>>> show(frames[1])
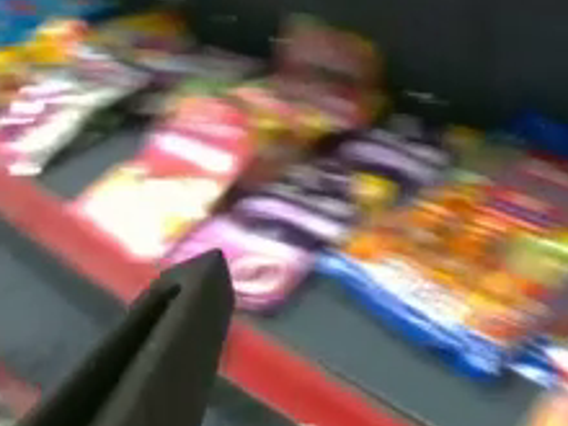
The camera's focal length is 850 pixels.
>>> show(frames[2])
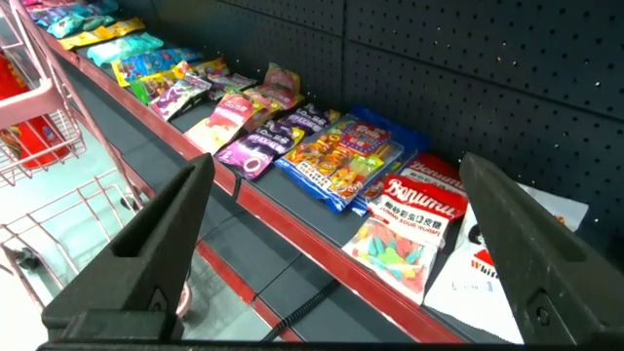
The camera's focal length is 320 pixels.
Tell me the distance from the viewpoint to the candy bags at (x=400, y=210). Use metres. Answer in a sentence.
I'd estimate 0.490 m.
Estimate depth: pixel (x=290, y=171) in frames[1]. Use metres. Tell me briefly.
Close to 0.745 m.
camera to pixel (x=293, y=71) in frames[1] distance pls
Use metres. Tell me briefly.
Close to 0.892 m.
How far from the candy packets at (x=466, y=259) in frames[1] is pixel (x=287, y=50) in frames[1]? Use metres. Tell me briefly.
Somewhere around 0.413 m.
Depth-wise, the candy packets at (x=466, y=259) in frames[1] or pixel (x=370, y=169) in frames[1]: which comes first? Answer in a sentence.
The candy packets at (x=466, y=259) in frames[1] is nearer.
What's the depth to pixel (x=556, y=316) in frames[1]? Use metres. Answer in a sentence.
It's roughly 0.533 m from the lens.
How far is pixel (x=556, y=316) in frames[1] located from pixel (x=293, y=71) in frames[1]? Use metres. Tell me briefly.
About 0.445 m.
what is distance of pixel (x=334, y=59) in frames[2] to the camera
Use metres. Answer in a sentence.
That's 0.675 m.
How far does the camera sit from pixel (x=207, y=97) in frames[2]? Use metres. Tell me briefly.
0.802 m, roughly.
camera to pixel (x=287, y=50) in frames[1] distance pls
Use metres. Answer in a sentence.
The depth is 0.920 m.
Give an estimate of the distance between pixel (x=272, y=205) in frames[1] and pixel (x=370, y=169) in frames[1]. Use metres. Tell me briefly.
Approximately 0.086 m.
